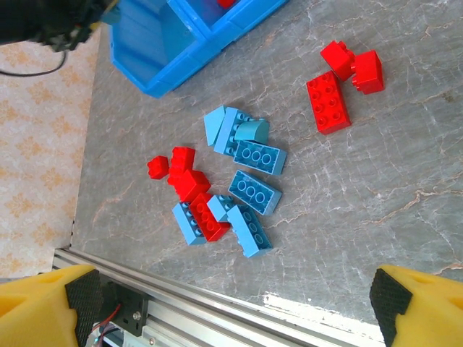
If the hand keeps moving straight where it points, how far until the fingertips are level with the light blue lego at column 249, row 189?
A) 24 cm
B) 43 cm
A) 24 cm
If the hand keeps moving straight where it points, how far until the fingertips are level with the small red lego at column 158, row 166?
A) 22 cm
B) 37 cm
B) 37 cm
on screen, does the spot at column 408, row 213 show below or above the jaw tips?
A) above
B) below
A) above
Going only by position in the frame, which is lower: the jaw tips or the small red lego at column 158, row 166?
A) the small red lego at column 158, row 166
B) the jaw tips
B) the jaw tips
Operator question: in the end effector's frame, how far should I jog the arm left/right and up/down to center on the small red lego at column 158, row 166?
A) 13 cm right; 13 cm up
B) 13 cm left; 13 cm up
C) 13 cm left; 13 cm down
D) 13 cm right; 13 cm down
C) 13 cm left; 13 cm down
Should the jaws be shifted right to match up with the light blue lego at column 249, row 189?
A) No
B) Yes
B) Yes
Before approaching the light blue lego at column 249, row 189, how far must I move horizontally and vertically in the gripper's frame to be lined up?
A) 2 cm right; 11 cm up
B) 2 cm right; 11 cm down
B) 2 cm right; 11 cm down
